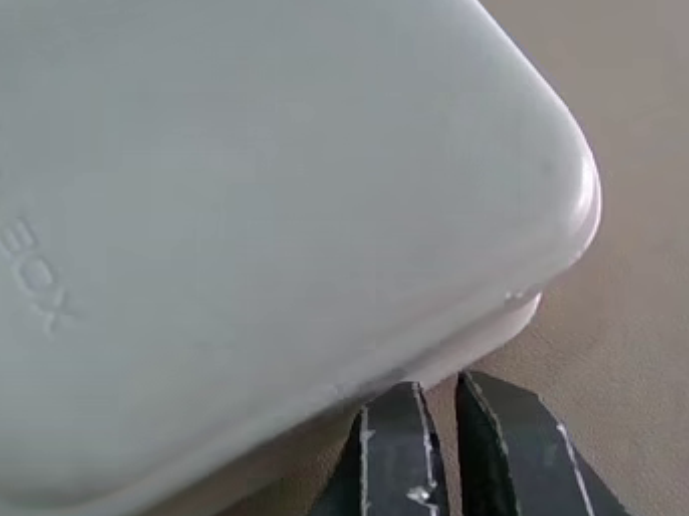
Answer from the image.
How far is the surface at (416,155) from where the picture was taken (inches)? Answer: 4
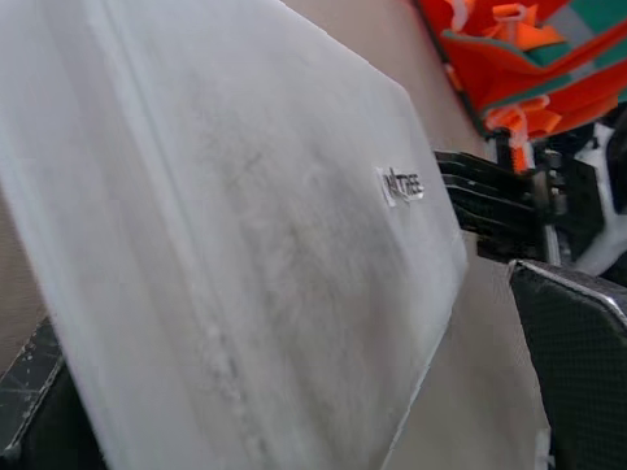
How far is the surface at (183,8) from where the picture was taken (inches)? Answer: 3
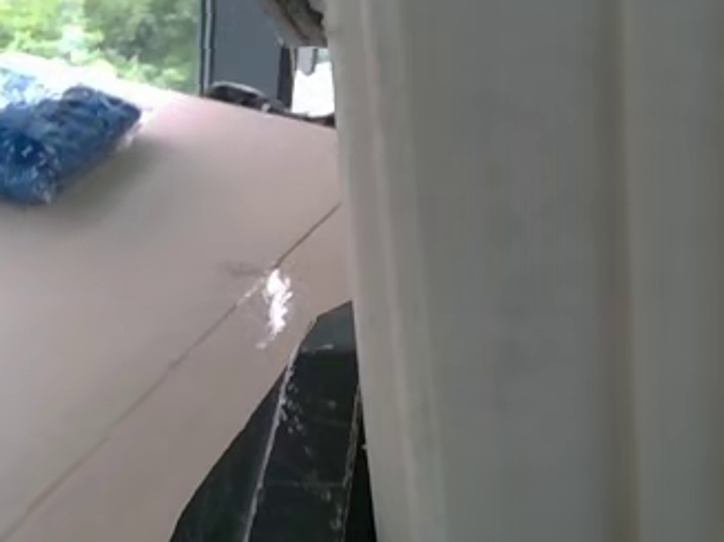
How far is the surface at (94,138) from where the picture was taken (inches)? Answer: 24
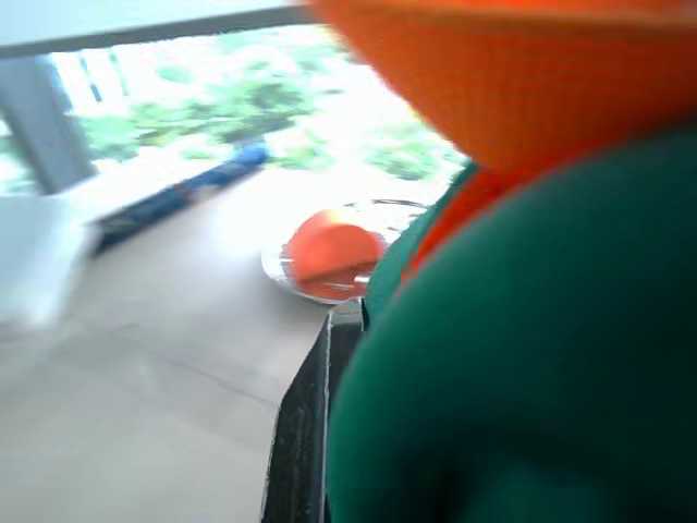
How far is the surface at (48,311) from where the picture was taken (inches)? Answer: 18
